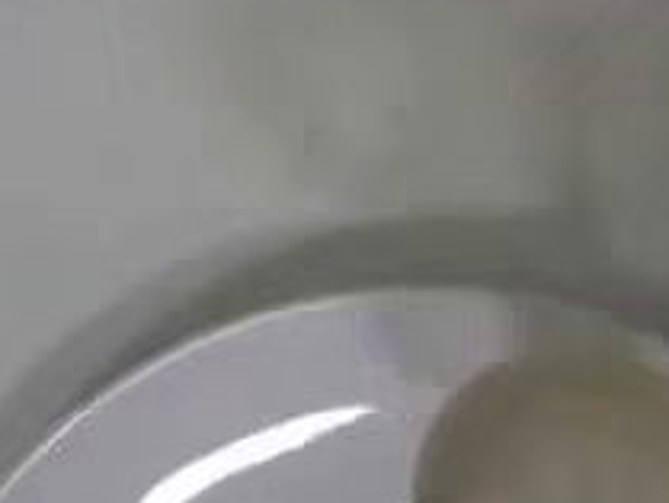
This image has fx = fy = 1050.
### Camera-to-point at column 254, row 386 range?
~0.314 metres

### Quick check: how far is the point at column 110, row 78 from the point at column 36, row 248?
~0.057 metres

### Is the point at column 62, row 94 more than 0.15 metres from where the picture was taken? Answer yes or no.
yes

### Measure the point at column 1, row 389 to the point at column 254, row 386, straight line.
~0.081 metres

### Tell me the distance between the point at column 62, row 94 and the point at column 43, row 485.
~0.119 metres

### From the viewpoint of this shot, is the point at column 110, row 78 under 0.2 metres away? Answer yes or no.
no

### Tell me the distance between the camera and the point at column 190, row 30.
~0.342 metres

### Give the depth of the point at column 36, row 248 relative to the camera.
~0.341 metres

